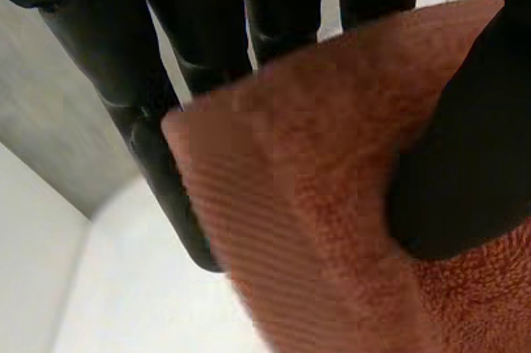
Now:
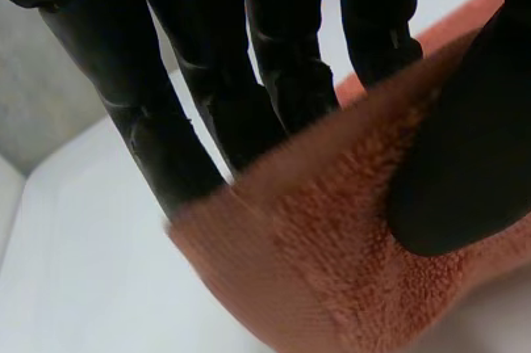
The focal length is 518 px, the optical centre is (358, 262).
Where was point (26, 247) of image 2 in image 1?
[86, 302]
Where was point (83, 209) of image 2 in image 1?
[146, 259]
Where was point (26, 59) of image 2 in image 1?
[91, 97]
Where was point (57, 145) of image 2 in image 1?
[121, 185]
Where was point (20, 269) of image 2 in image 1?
[78, 330]
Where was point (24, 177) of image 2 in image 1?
[88, 221]
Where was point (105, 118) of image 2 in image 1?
hidden
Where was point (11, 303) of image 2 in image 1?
out of view
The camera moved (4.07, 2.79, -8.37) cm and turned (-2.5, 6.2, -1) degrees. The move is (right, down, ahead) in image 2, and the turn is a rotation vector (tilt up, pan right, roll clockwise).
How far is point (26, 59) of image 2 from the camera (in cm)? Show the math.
In image 1: (91, 97)
Lens distortion: small
With the camera's turn undone = (91, 97) rotated by (2.5, -6.2, 1) degrees = (14, 54)
Shift in x = 14 − 26 = -12 px
Pixels from centre = 14 − 358 = -344 px
Depth = (focal length × move right − pixels from centre × move ahead) / shift = (518 × 4.07 − (-344) × (-8.37)) / (-12) = (2108.26 − 2879.28) / (-12) = -771.02 / (-12) = 64.3 cm
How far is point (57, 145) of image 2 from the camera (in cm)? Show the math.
In image 1: (121, 185)
Lens distortion: small
With the camera's turn undone = (121, 185) rotated by (2.5, -6.2, 1) degrees = (49, 152)
Shift in x = 49 − 57 = -8 px, too small to triangulate
Depth by eye ≈ 71.0 cm
